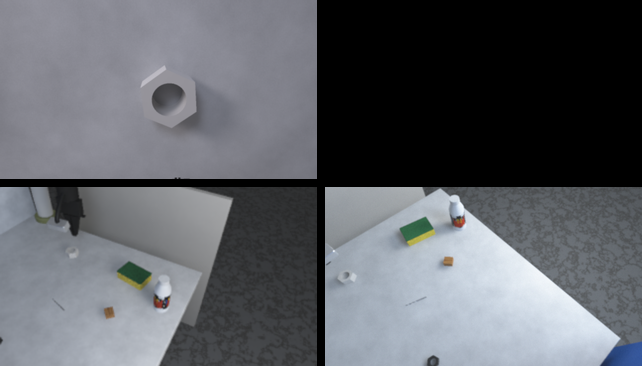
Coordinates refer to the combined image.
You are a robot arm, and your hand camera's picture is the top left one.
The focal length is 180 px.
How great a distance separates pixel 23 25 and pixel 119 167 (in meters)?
0.14

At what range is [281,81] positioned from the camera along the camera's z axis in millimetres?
147

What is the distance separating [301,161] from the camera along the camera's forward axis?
0.554 ft

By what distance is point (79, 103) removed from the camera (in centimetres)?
14.9

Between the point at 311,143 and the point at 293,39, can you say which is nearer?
the point at 293,39

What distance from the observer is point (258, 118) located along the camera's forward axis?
0.511 feet

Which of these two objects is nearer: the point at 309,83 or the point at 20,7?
the point at 20,7

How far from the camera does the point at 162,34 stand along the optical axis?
0.443 feet

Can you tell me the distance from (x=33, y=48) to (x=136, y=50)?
0.08m

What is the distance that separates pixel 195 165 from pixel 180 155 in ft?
0.06

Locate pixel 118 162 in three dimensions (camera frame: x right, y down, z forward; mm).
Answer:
(-37, 68, 165)

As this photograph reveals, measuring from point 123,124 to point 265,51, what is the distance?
130mm

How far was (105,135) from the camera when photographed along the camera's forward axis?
157 mm

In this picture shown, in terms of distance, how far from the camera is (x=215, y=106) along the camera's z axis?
0.15 metres

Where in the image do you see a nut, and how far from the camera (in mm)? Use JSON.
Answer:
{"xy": [174, 110], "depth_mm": 139}

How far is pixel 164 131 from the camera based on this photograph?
157mm

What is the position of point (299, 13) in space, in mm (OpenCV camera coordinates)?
(105, -56, 133)
